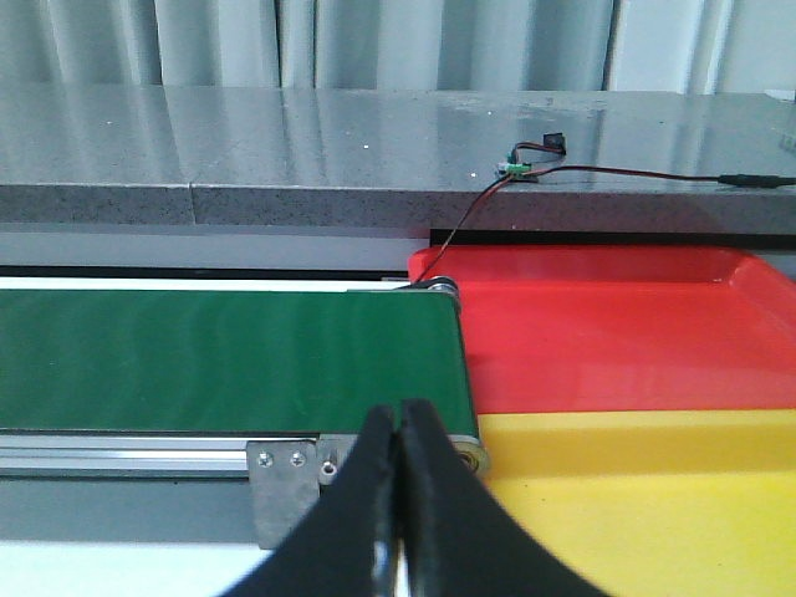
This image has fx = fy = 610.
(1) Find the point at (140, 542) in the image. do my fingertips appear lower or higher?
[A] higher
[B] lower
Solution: [A]
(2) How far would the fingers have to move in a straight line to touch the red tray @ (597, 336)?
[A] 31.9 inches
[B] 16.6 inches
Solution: [B]
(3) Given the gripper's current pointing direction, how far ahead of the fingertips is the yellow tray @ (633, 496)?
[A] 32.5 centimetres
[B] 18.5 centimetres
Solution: [B]
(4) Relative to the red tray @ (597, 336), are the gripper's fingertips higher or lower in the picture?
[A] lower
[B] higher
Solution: [A]
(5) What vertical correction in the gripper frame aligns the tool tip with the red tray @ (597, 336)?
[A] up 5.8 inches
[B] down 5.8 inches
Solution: [B]
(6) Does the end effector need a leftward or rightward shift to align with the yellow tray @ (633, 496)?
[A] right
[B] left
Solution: [A]
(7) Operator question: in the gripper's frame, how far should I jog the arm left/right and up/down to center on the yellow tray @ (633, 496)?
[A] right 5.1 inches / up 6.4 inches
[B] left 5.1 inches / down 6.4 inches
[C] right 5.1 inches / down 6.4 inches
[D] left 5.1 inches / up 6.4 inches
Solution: [C]
